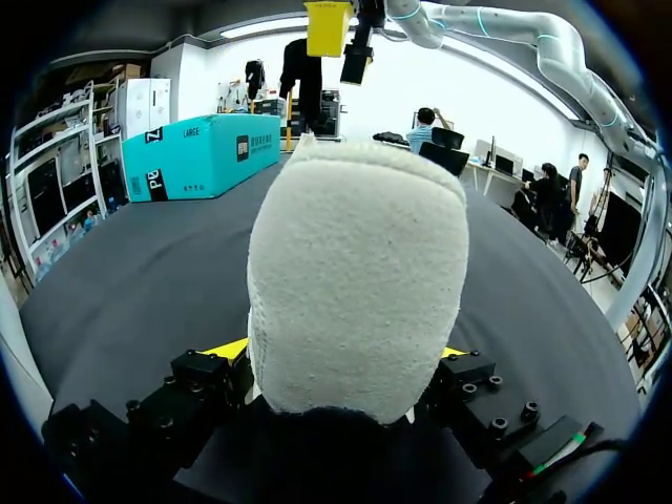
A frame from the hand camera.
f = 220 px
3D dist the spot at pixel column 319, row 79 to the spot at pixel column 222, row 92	6.5 ft.
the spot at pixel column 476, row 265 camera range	0.7 ft.
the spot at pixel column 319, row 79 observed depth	5.3 ft.
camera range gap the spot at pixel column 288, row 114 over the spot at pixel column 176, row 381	6.2 ft.
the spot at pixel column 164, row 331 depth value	0.4 ft.
